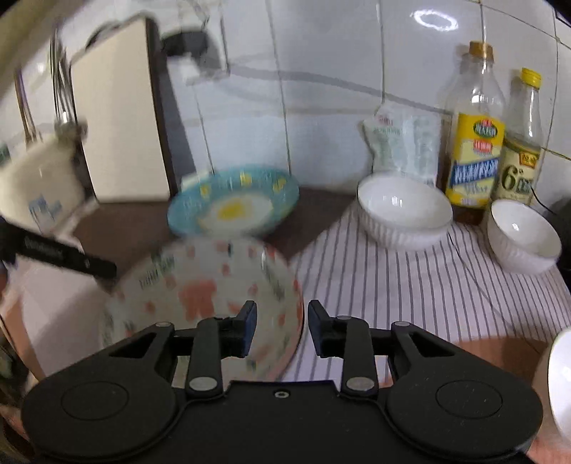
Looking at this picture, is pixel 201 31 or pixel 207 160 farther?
pixel 207 160

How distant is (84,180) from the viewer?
51.8 centimetres

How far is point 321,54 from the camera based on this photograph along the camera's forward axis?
0.297 metres

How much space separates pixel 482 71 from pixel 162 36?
1.578ft

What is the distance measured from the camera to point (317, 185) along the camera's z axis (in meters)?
0.444

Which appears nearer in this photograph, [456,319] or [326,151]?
[456,319]

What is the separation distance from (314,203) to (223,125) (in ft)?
0.677

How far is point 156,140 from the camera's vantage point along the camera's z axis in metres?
0.402

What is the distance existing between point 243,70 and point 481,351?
1.551 feet

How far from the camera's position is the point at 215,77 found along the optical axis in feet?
1.166

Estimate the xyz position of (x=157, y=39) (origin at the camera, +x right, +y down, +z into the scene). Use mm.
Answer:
(-213, -352, 310)

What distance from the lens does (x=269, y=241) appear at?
0.346 metres

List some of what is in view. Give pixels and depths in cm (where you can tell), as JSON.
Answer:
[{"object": "larger bowl", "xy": [405, 212], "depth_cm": 32.1}, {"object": "smaller bowl", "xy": [523, 236]}, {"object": "striped cloth", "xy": [393, 286], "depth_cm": 26.9}]

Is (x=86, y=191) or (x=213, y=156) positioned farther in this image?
(x=86, y=191)

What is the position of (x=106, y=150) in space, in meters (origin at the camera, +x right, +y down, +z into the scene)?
(-0.374, -0.205, 0.444)

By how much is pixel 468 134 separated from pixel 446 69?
102mm

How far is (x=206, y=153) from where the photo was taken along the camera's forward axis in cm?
46.3

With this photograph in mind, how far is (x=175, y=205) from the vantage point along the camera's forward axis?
0.392 m
